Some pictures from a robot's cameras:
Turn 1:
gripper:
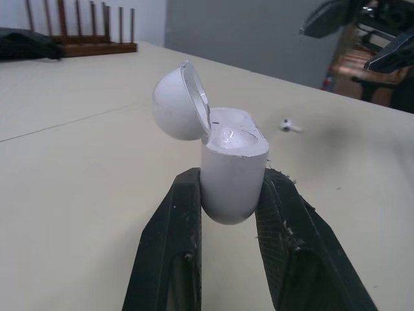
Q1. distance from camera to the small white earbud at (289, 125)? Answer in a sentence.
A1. The depth is 34.7 cm.

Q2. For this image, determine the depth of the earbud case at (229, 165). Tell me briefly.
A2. Maybe 7.2 cm.

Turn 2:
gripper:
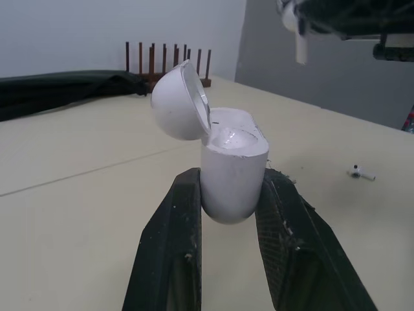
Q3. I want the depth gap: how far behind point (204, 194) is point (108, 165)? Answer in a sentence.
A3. It's 20.3 cm deeper.

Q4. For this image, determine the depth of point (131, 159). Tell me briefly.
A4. Around 30.6 cm.

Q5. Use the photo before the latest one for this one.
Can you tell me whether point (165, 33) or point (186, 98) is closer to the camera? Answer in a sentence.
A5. The nearer one is point (186, 98).

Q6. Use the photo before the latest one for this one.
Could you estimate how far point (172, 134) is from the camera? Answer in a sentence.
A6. It's 7.7 cm away.

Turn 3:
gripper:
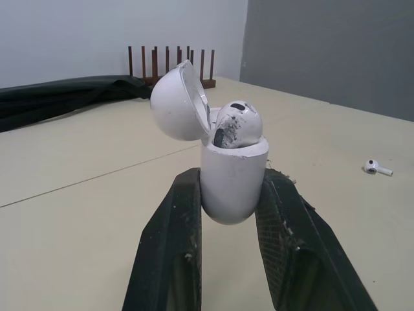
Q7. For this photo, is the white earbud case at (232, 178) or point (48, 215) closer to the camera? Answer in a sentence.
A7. The white earbud case at (232, 178) is closer to the camera.

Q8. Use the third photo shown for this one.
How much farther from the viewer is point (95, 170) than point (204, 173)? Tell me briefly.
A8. Estimated 19.7 cm.

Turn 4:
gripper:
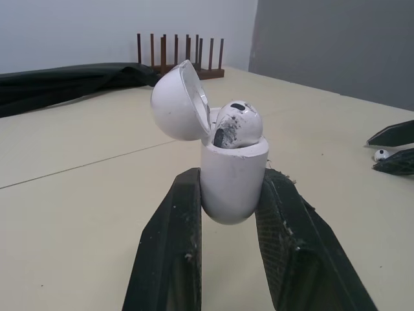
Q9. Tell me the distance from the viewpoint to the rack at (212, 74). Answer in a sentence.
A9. That's 67.4 cm.

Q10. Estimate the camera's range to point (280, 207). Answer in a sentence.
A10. Point (280, 207) sits about 6.7 cm away.

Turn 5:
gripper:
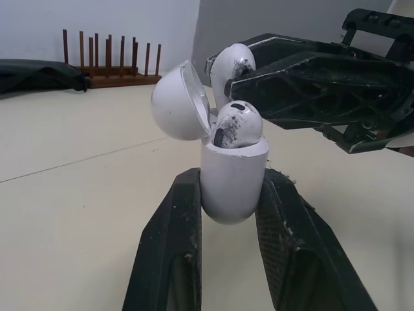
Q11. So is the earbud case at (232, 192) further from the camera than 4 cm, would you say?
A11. Yep

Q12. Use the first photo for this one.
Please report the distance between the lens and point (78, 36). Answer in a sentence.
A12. It's 61.0 cm away.

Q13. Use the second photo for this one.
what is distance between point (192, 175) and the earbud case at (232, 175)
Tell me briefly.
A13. Close to 1.6 cm.

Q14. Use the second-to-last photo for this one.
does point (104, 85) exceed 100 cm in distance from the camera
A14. Nope

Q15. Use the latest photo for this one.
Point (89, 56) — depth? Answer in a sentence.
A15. I'd estimate 62.0 cm.

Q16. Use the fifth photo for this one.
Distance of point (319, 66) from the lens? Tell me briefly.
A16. Maybe 8.8 cm.

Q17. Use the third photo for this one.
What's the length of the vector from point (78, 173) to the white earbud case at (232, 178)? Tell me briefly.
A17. Roughly 24.4 cm in a straight line.

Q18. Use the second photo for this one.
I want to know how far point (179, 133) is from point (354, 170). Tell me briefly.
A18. approx 32.3 cm

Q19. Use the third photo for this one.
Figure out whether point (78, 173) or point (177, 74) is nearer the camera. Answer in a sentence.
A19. Point (177, 74) sits closer.

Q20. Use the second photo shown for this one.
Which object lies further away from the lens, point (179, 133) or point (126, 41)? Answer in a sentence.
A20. My answer is point (126, 41).

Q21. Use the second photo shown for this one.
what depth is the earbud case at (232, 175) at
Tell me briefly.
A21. 7.5 cm, roughly.

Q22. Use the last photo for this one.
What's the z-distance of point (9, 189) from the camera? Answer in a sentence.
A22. It's about 22.0 cm away.

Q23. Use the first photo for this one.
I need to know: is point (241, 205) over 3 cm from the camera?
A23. Yep

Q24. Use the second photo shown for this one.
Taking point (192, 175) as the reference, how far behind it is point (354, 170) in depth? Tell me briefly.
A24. Something like 24.6 cm.

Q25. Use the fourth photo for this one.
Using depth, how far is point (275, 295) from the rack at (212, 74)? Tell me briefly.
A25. Just about 65.6 cm.

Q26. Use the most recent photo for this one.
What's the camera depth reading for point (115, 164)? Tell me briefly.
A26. Around 28.9 cm.

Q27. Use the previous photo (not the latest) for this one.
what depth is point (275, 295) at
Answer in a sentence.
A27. It's about 7.0 cm away.

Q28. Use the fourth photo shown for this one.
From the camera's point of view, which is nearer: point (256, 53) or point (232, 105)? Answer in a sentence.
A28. The nearer one is point (232, 105).

